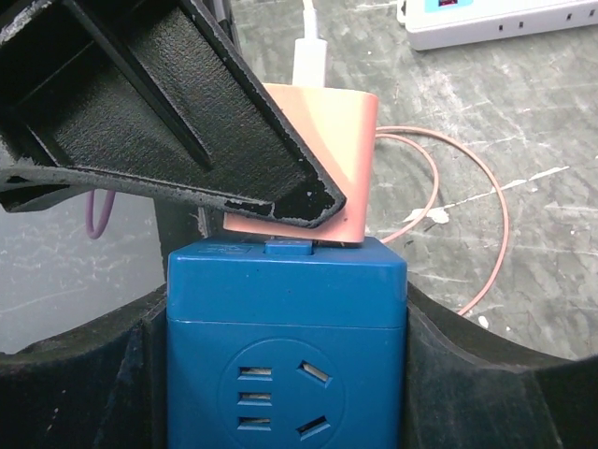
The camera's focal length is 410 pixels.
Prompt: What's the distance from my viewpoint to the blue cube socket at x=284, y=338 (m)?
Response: 0.095 m from the camera.

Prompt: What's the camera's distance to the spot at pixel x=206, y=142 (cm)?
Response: Looks like 10.3 cm.

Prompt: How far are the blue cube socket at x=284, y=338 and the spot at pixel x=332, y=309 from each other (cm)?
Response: approx 1.3 cm

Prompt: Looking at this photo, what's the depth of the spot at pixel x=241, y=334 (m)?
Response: The camera is 0.095 m from the spot at pixel x=241, y=334.

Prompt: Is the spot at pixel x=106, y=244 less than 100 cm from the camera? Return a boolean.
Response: true

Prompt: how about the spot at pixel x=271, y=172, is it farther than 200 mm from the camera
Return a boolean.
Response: false

